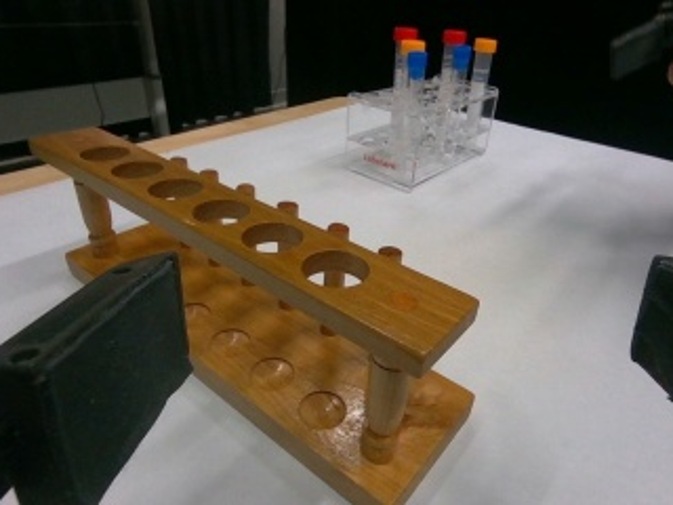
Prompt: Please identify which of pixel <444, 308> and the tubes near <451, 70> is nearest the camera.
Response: Pixel <444, 308> is closest.

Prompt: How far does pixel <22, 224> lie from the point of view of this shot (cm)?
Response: Pixel <22, 224> sits about 34.3cm away.

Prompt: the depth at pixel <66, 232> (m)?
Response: Roughly 0.335m.

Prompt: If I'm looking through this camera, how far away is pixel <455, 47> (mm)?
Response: Around 442mm.

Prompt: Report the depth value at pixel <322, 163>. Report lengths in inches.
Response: It's roughly 18.5in from the lens.

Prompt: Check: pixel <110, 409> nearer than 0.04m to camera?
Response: No

